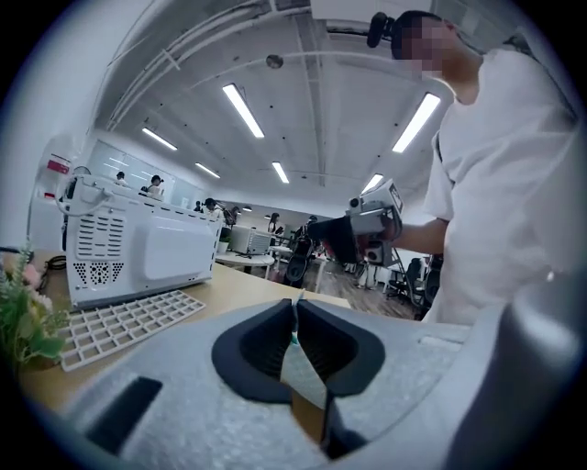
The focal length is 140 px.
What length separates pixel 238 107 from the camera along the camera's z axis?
171.4 cm

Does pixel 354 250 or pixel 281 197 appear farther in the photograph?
pixel 281 197

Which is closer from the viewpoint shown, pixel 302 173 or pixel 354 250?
pixel 354 250

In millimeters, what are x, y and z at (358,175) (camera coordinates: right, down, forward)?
(2114, -1832, 4151)

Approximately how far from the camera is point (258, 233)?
1454 millimetres

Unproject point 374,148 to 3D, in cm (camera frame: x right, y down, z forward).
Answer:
(194.6, -200.5, 277.3)

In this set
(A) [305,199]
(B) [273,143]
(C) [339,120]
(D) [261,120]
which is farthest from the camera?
(A) [305,199]

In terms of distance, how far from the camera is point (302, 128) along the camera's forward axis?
286.0 centimetres

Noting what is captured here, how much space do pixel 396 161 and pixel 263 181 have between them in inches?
194.54

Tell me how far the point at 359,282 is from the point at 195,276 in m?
4.927

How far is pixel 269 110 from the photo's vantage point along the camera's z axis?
248.8 centimetres

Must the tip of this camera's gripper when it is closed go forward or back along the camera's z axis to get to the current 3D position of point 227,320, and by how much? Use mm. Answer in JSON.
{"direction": "back", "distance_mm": 45}

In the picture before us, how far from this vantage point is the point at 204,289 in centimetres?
42.9

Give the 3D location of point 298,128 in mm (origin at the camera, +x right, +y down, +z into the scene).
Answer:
(113, -2477, 2908)

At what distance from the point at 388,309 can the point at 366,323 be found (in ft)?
12.130

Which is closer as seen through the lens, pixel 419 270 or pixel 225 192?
pixel 419 270

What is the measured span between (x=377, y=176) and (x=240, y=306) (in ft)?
12.258

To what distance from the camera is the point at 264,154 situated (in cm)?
426.9

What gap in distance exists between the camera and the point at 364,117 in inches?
80.66

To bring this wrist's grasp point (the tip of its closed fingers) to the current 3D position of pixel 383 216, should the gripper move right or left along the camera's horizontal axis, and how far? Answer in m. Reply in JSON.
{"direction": "right", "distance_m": 0.145}

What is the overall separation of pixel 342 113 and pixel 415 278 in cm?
395.5

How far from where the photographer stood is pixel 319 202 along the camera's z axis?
545.9cm

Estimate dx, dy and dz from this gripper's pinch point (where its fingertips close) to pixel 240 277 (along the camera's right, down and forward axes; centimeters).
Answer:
(-28.2, 18.6, 56.1)

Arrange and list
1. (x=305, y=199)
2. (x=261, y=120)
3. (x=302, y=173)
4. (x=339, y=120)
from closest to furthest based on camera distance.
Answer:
(x=339, y=120) < (x=261, y=120) < (x=302, y=173) < (x=305, y=199)

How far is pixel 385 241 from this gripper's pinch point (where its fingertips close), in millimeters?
194

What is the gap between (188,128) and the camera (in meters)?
3.131

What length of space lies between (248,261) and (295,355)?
1005mm
